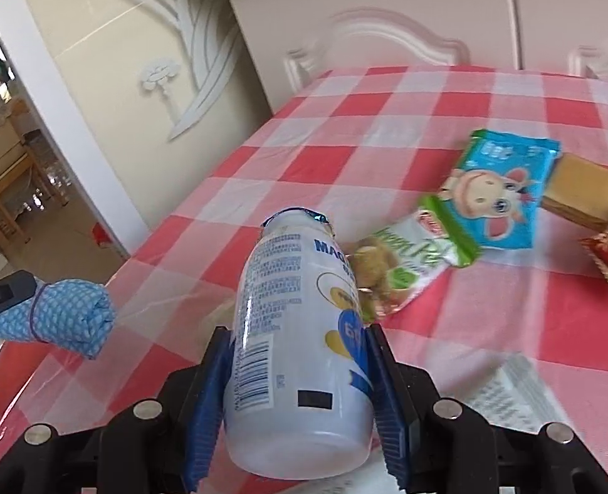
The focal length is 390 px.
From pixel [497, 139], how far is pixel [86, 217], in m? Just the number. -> 2.078
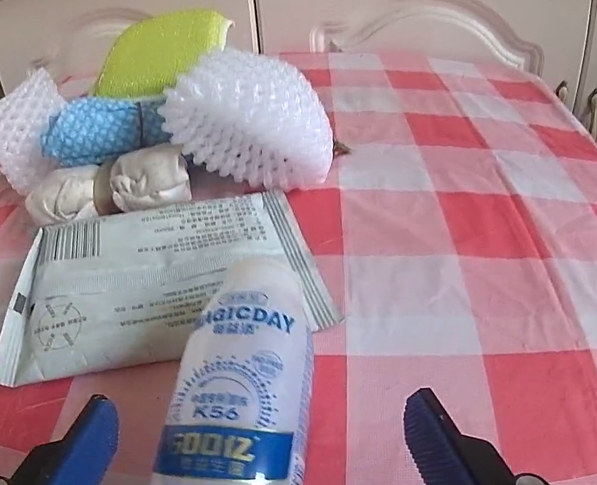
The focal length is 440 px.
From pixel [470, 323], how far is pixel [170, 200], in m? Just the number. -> 0.161
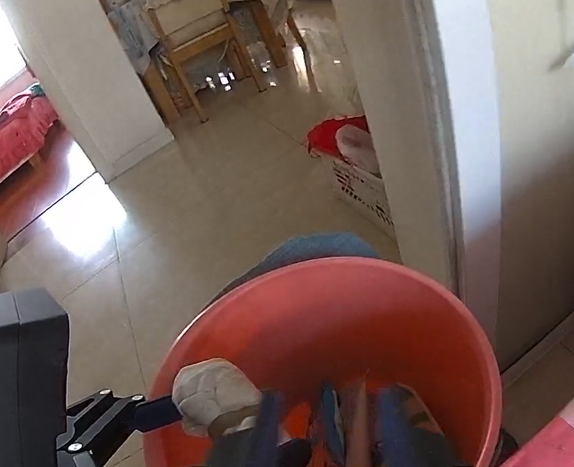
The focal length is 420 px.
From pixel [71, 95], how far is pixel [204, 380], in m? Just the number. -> 2.056
